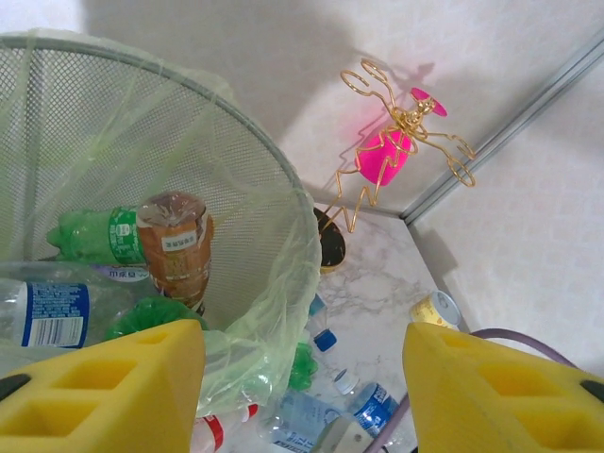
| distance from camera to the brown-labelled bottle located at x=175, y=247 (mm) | 304 |
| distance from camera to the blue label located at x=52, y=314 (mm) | 277 |
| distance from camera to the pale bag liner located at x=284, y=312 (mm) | 222 |
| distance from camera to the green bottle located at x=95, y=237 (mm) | 360 |
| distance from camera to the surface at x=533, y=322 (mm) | 738 |
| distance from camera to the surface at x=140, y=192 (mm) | 398 |
